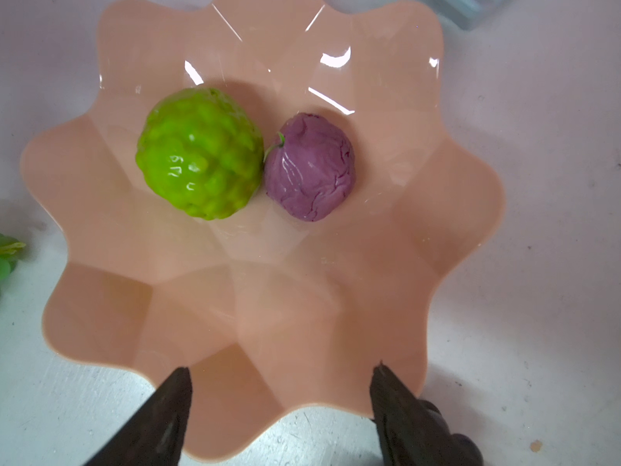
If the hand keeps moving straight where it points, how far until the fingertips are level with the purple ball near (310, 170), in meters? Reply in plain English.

For the fingertips to be even with the purple ball near (310, 170), the arm must advance 0.08 meters.

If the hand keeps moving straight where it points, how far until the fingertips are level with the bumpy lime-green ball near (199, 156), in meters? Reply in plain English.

For the fingertips to be even with the bumpy lime-green ball near (199, 156), the arm must advance 0.07 meters.

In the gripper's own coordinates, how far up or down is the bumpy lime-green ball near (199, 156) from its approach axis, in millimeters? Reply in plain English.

The up/down move of the end effector in its own frame that lines it up with the bumpy lime-green ball near (199, 156) is 60 millimeters up.

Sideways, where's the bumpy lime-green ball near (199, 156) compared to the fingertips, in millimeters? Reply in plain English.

Relative to the jaws, the side-to-side position of the bumpy lime-green ball near (199, 156) is 41 millimeters left.

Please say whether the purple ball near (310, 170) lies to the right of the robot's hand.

Yes.

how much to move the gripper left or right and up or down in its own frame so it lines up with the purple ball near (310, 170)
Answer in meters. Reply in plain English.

The alignment correction needed for the purple ball near (310, 170) in the gripper's own frame is 0.02 meters right and 0.05 meters up.

